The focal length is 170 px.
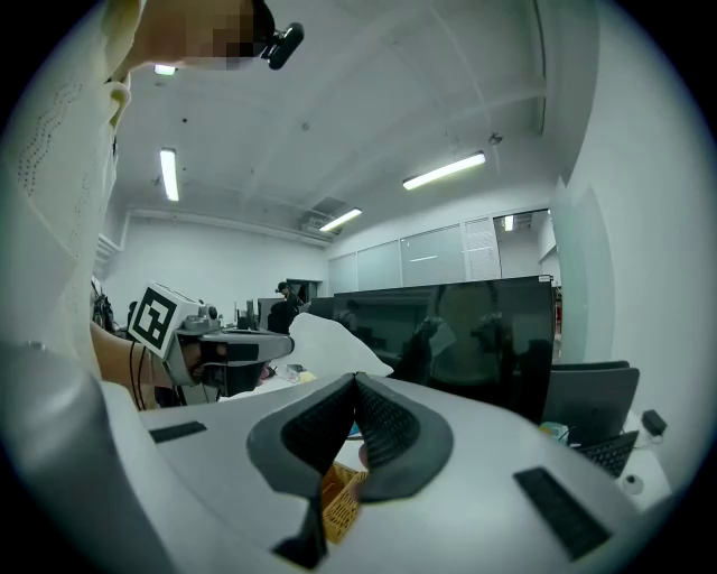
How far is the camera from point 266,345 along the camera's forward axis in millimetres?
173

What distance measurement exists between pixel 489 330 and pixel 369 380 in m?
0.319

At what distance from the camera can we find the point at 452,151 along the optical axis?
201.7cm

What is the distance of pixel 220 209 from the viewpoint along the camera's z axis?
2915 mm

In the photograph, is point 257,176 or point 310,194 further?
point 310,194

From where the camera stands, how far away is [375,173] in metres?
2.805

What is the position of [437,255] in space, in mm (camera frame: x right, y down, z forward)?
(1348, -598, 2683)

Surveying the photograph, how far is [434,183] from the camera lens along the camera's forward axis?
2587mm

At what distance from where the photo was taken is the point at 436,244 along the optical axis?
2694 millimetres

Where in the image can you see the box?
[340, 502]

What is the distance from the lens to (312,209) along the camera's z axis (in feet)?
11.916

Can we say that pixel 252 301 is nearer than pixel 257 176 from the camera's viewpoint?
No

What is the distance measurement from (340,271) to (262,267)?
193.5 centimetres

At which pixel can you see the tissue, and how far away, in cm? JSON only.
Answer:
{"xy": [325, 345], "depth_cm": 19.1}

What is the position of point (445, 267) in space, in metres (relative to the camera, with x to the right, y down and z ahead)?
(1.443, -0.379, 2.602)

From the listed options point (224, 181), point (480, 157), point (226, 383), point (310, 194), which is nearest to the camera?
point (226, 383)

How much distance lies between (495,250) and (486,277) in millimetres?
423

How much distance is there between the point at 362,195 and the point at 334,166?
1.038 metres

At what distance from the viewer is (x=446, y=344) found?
13.32 inches
